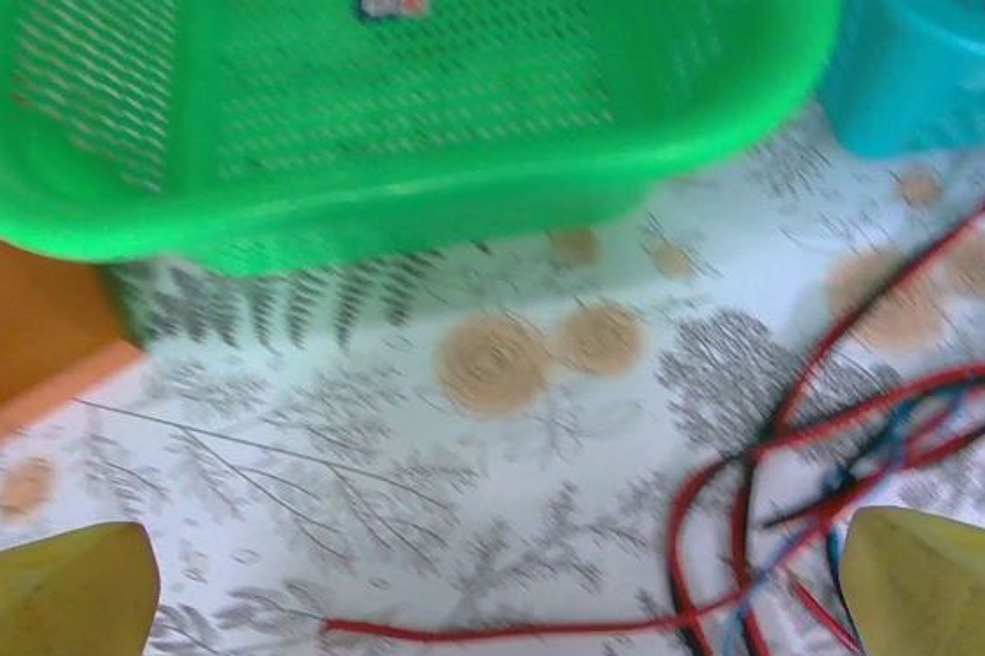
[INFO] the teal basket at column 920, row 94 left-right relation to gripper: Right
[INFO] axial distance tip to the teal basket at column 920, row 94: 15 cm
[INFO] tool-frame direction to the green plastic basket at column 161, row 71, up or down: Up
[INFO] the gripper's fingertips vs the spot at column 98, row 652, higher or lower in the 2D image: Higher
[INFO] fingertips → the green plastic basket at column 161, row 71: 28 cm
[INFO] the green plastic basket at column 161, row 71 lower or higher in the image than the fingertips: Higher
